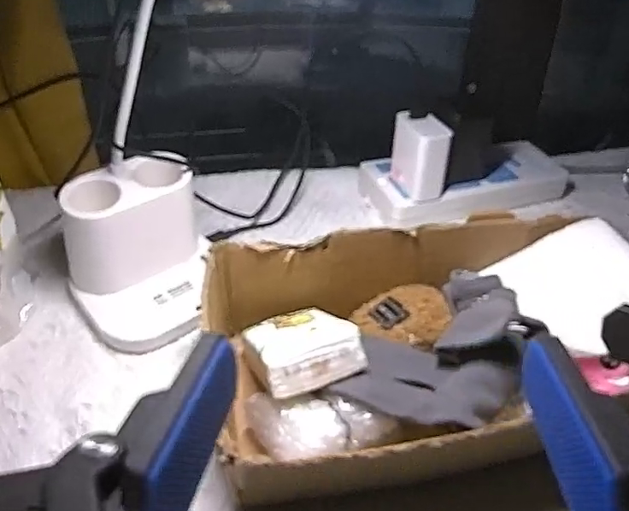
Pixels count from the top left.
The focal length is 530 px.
Given 80 centimetres, is the point at (x=565, y=131) nearer the camera than that?
1) Yes
2) No
Answer:
1) Yes
Estimate how far from the lens the point at (x=354, y=212) is.
1) 92.0 centimetres
2) 42.8 centimetres
Answer:
2) 42.8 centimetres
Which is nearer to the camera, would you say: the point at (x=535, y=446) or the point at (x=440, y=164)?
1) the point at (x=535, y=446)
2) the point at (x=440, y=164)
Answer:
1) the point at (x=535, y=446)
Let me know the depth of the point at (x=211, y=224).
1) 39.3 centimetres
2) 61.8 centimetres
Answer:
1) 39.3 centimetres
Depth reading at the point at (x=573, y=467)?
1) 8.4 centimetres
2) 13.2 centimetres
3) 32.6 centimetres
4) 20.8 centimetres
Answer:
1) 8.4 centimetres
